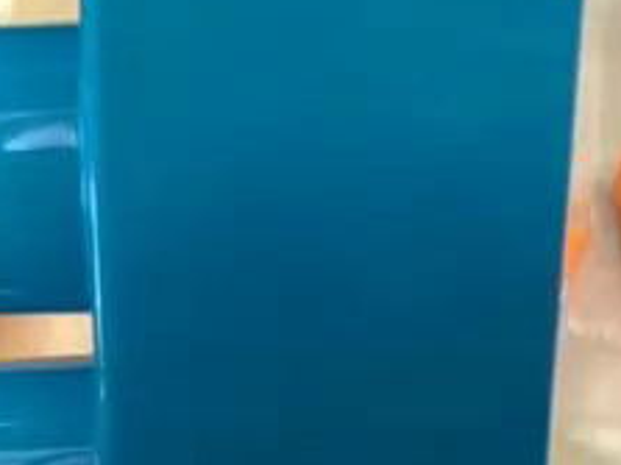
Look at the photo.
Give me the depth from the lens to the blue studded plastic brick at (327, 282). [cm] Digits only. 7.3
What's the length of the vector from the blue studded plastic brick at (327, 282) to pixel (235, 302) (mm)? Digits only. 7
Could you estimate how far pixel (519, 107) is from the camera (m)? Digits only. 0.073
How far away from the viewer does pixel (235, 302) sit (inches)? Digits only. 2.8
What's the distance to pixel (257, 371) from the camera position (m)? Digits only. 0.073
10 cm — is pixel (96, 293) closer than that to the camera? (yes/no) Yes
